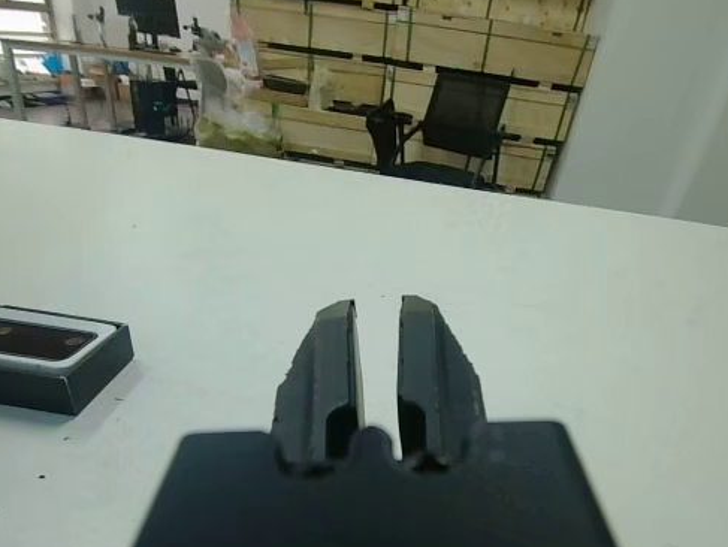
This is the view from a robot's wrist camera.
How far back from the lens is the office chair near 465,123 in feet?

Roughly 8.1 feet.

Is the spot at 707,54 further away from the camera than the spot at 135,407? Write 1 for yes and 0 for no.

1

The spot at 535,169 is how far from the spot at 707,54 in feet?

Roughly 3.1 feet.

